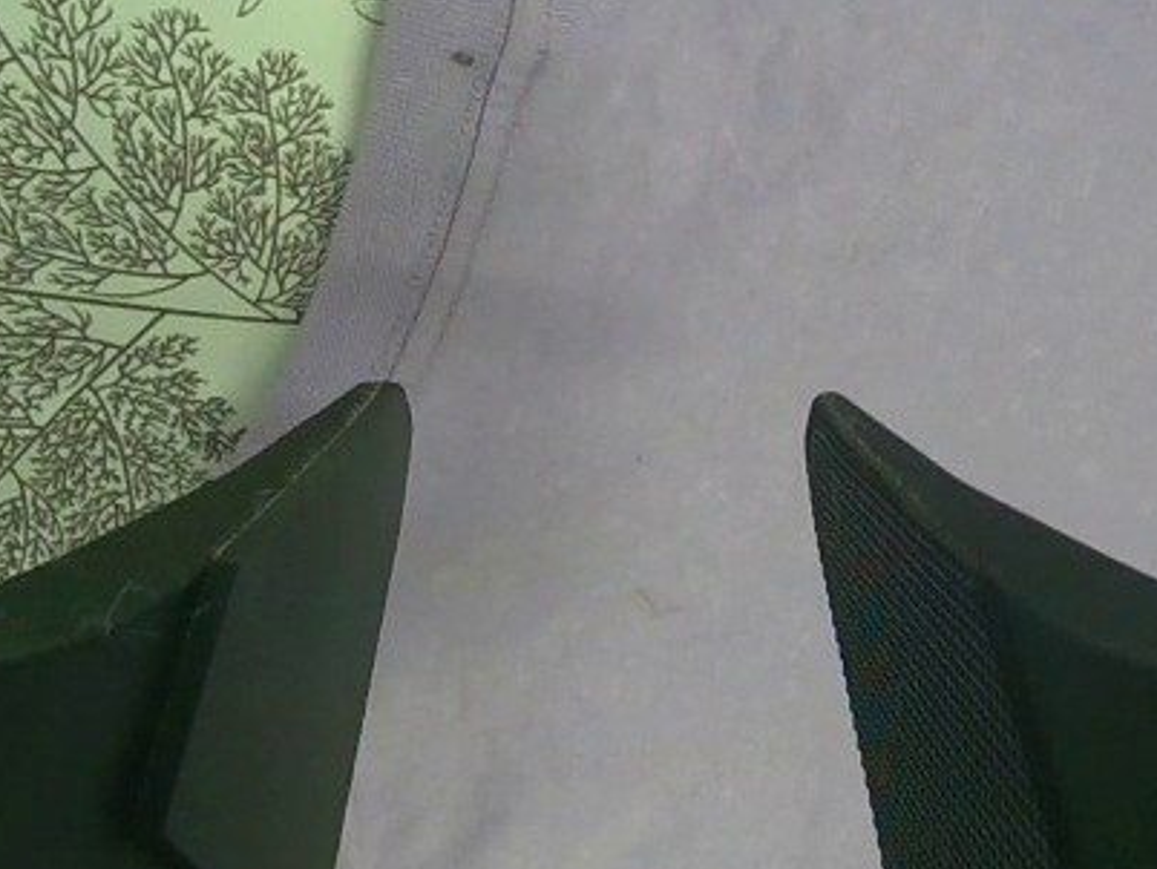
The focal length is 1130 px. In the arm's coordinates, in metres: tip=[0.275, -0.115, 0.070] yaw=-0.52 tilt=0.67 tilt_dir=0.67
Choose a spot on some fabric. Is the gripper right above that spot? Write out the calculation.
Fabric: pixel (979, 10)
Where the gripper would land: (514, 305)
Gap right in the picture ≈ 0.088 m
Gap up in the picture ≈ 0.050 m
Picture right, in the arm's axes = (cos(yaw), sin(yaw)) = (cos(-0.52), sin(-0.52)) = (0.868, -0.497)
Picture up, in the arm's axes = (-sin(yaw), cos(yaw)) = (0.497, 0.868)
Move = gap right * picture right + gap up * picture up = 0.088 * (0.868, -0.497) + 0.050 * (0.497, 0.868) = (0.101, 0.000) m
Goal = tip + move = (0.275, -0.115) + (0.101, 0.000) = (0.376, -0.115) m
Length of the move = sqrt(0.101^2 + 0.000^2) = 0.101 m
Lined up (within 0.02 m)? 0.101 >= 0.02, so no
